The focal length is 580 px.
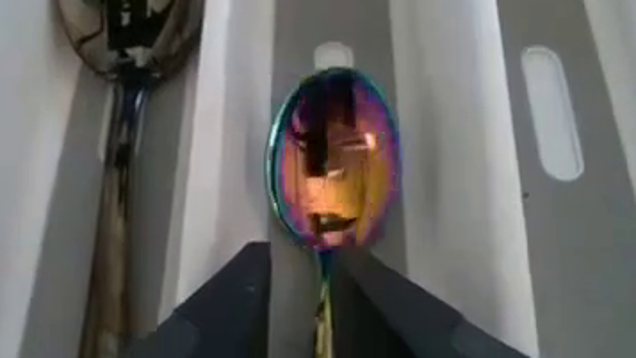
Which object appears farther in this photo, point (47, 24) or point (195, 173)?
point (47, 24)

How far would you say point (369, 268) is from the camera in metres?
0.094

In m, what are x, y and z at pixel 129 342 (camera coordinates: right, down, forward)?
(-0.043, 0.037, 0.126)

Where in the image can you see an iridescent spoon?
(335, 180)

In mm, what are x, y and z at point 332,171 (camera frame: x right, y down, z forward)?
(3, -2, 137)

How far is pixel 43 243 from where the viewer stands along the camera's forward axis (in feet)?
0.445

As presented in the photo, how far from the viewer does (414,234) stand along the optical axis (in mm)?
147

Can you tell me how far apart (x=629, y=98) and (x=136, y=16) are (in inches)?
5.32

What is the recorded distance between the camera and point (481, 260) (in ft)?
0.405

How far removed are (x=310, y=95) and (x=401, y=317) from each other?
0.076 metres

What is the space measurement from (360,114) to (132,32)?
62mm

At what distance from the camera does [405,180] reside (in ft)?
0.503

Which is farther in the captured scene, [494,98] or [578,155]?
[578,155]

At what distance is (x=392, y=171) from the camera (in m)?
0.142

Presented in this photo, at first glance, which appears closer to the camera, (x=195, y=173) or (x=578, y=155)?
(x=195, y=173)

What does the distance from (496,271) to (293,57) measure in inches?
3.31

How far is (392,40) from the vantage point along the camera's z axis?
173mm

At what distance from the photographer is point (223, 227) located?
116 mm
